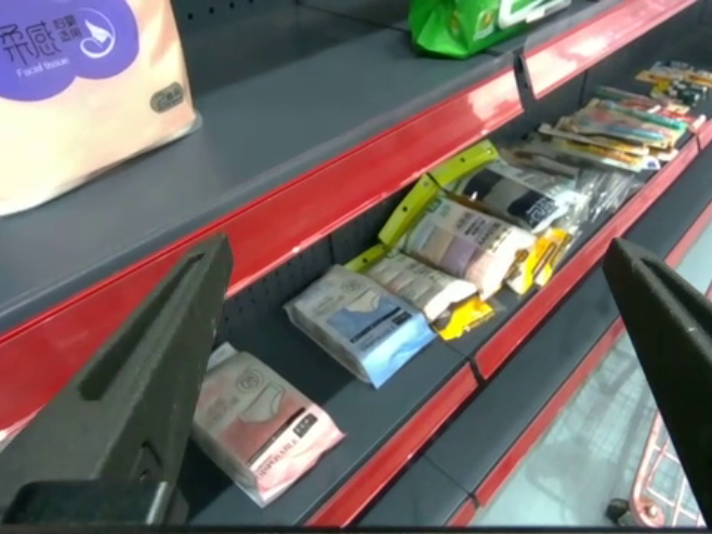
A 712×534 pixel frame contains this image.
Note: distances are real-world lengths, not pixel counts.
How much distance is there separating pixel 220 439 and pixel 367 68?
44.5 cm

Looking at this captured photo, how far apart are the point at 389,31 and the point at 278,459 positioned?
47.1 cm

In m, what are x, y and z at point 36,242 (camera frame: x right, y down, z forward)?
(-0.165, -0.012, 0.259)

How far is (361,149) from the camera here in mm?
313

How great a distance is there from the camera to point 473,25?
38.8 cm

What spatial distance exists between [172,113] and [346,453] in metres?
0.438

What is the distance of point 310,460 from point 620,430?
2.788 feet

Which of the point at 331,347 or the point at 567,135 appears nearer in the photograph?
the point at 331,347

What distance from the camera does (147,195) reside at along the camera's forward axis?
0.281 meters

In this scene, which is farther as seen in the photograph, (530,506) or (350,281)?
(530,506)

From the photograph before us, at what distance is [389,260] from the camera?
0.812 meters

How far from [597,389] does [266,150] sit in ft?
3.705

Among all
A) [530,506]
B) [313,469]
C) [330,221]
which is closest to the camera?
[330,221]

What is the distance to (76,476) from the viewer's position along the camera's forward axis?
0.066 meters

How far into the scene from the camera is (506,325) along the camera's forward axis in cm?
71.7

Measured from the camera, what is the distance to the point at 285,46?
460 mm

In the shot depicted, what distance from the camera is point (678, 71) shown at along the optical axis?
4.100 feet

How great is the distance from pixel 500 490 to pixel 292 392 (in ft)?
1.944

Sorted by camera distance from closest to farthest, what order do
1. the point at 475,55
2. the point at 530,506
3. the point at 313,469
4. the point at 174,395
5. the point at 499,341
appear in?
the point at 174,395 → the point at 475,55 → the point at 313,469 → the point at 499,341 → the point at 530,506

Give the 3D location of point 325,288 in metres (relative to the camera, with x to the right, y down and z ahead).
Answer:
(-0.047, 0.035, 0.762)

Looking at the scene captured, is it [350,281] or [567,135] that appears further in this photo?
[567,135]

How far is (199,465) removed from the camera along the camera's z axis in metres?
0.587

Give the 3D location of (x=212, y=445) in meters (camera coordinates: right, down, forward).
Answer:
(-0.171, 0.215, 0.587)
